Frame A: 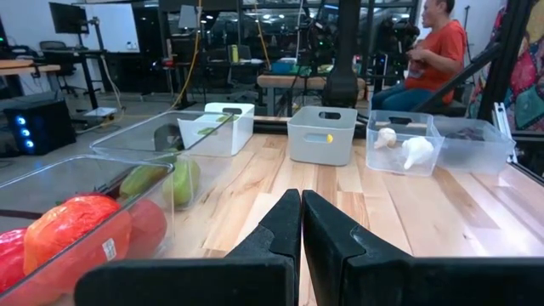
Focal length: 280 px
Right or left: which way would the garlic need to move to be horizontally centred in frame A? left
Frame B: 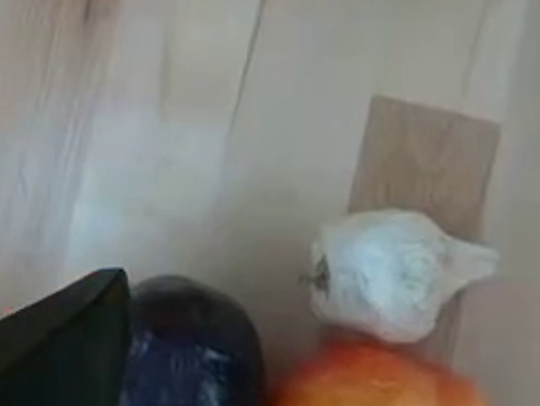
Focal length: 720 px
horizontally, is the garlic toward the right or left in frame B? right
